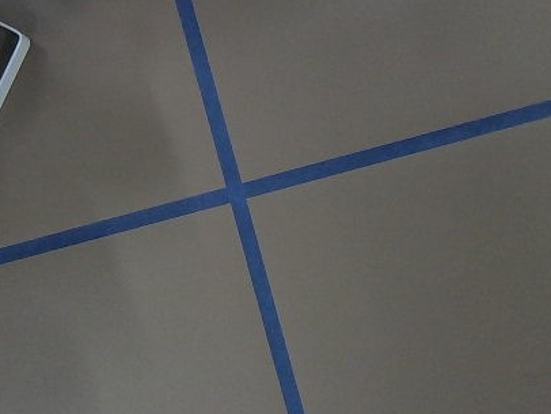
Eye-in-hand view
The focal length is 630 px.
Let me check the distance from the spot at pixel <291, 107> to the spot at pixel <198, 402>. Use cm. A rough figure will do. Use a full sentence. Taking depth into account, the spot at pixel <291, 107> and the spot at pixel <198, 402> are 19 cm apart.
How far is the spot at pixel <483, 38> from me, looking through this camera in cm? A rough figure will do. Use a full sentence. From where the picture was taken, the spot at pixel <483, 38> is about 39 cm away.
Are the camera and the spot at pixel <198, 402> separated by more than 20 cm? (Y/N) Y
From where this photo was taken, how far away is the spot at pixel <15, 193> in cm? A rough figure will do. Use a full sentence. In camera coordinates, the spot at pixel <15, 193> has a depth of 38 cm.
